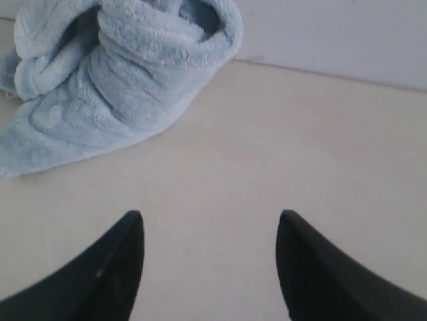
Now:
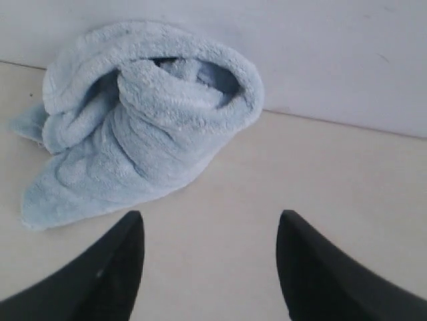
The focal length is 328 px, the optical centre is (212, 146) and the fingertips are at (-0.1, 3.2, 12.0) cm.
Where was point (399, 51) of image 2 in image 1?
out of view
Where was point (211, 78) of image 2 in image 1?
[192, 15]
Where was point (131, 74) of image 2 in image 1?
[113, 8]
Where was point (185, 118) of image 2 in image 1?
[168, 50]
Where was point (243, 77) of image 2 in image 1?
[224, 11]
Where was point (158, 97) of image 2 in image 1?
[141, 29]
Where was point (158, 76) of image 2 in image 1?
[141, 8]
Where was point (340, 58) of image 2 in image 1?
out of view
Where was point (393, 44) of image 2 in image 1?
out of view
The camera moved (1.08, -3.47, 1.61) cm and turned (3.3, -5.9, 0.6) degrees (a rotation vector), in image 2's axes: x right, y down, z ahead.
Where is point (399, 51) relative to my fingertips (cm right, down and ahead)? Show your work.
Same point in image 1: out of view, so can't triangulate
Depth by eye: about 20.0 cm
Right of the camera = (x - centre x) * depth / focal length = (399 - 212) * 20.0 / 328 = 11.4 cm
Down from the camera = (y - centre y) * depth / focal length = (51 - 146) * 20.0 / 328 = -5.8 cm
Offset = (right, down, depth) - fingertips = (11.4, -5.8, 20.0) - (-0.1, 3.2, 12.0) = (11.5, -9.0, 8.0) cm
If I closed now, would that point be between the fingertips? no
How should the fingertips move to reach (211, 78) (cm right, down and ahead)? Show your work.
Same point in image 1: (192, 15)
Lens distortion: small
Without the rotation = (192, 15) rotated by (-3.3, 5.9, -0.6) degrees = (225, 37)
Shift in y = 37 - 78 = -41 px
Pixels from centre = 37 - 146 = -109 px
Depth = (focal length * move down - pixels from centre * move ahead) / shift = (328 * (-3.47) - (-109) * 1.61) / (-41) = (-1138.16 - (-175.49)) / (-41) = -962.67 / (-41) = 23.5 cm
Right of the camera = (x - centre x) * depth / focal length = (211 - 212) * 23.5 / 328 = -0.1 cm
Down from the camera = (y - centre y) * depth / focal length = (78 - 146) * 23.5 / 328 = -4.9 cm
Offset = (right, down, depth) - fingertips = (-0.1, -4.9, 23.5) - (-0.1, 3.2, 12.0) = (0.0, -8.1, 11.5) cm
If I closed now, would that point be between the fingertips? no
